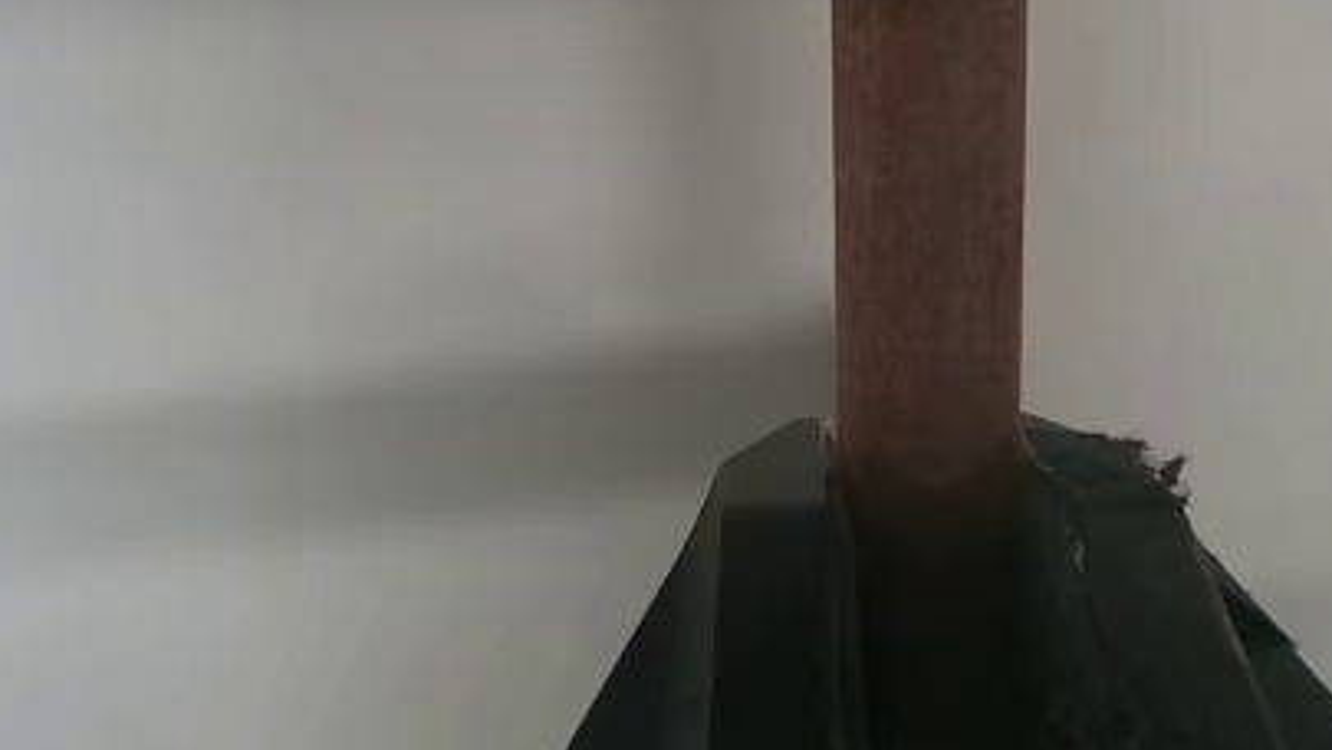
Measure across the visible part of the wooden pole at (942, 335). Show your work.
Real size ≈ 1.2 cm
Endpoints: (837, 335), (1021, 335)
Apparent size = 1021 - 837 = 184 px
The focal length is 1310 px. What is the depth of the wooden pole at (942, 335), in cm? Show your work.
Depth = focal length · real size / apparent size = 1310 · 1.2 / 184 = 8.5 cm
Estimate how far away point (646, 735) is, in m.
0.07
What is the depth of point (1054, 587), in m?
0.08
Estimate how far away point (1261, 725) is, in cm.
6.5
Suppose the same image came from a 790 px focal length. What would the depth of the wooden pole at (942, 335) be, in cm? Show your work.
Depth = focal length · real size / apparent size = 790 · 1.2 / 184 = 5.2 cm
